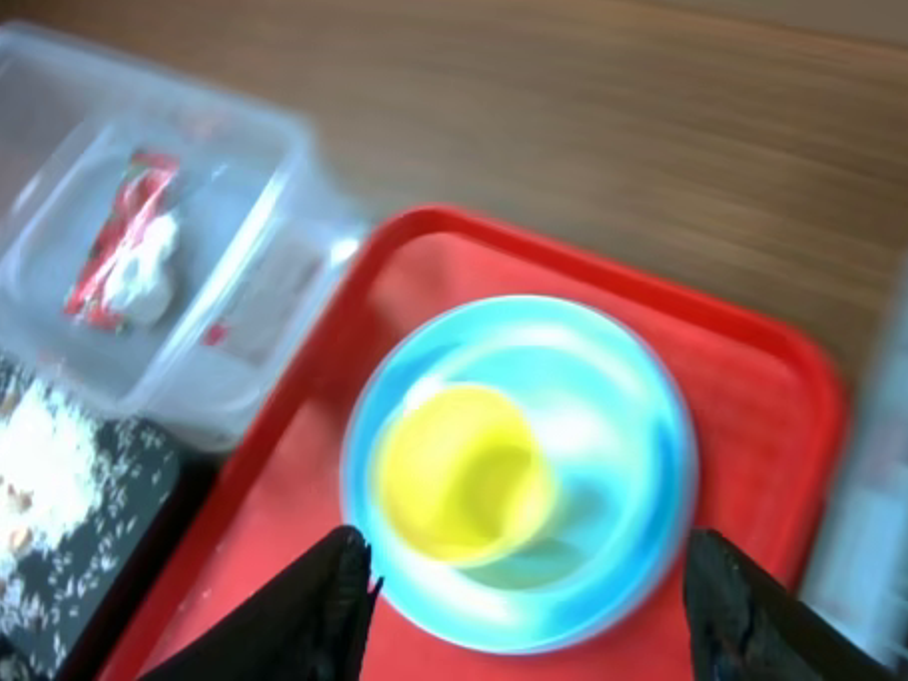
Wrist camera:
**Question:** How far must the jaws travel forward to reach the level of the light blue plate located at [537, 348]?
[A] 6.5 inches
[B] 4.0 inches
[C] 2.5 inches
[D] 10.4 inches
**Answer:** [D]

**Question:** Where does the red tray located at [444, 258] sit, left or right, with respect to the gripper?
[A] right
[B] left
**Answer:** [B]

**Question:** What's the approach distance from the fingertips to the red tray located at [444, 258]?
[A] 6.4 inches
[B] 26.1 inches
[C] 3.2 inches
[D] 12.9 inches
**Answer:** [D]

